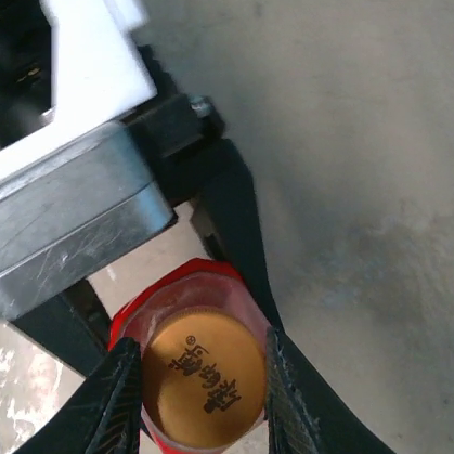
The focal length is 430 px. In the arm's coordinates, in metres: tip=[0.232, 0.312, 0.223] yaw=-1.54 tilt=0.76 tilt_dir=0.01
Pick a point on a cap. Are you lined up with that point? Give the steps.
Cap: at (203, 361)
Going straight down, the gripper lands at: (203, 357)
Error right in the image ≈ 0.000 m
Error up in the image ≈ 0.000 m
Image right, in the arm's axes = (cos(yaw), sin(yaw)) = (cos(-1.54), sin(-1.54)) = (0.031, -1.000)
Image up, in the arm's axes = (-sin(yaw), cos(yaw)) = (1.000, 0.031)
Move = error right × image right + error up × image up = 0.000 × (0.031, -1.000) + 0.000 × (1.000, 0.031) = (0.000, 0.000) m
Target = tip + move = (0.232, 0.312) + (0.000, 0.000) = (0.232, 0.312) m
Length of the move = √(0.000² + 0.000²) = 0.000 m
Lined up (within 0.02 m)? 0.000 < 0.02, so yes
